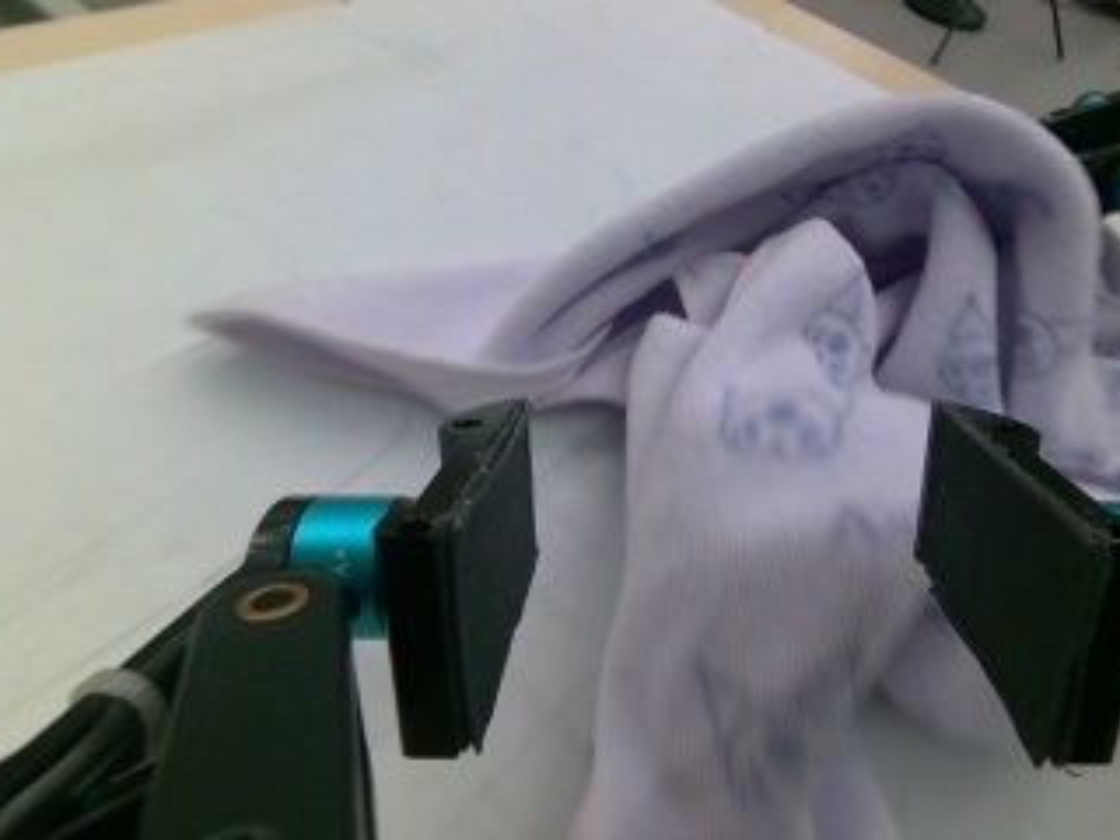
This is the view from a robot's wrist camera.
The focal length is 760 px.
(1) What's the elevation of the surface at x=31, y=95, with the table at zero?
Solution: Its height is 0.0 centimeters.
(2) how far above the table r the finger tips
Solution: The tips are 8.5 centimeters up.
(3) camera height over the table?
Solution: It's 17.2 centimeters up.
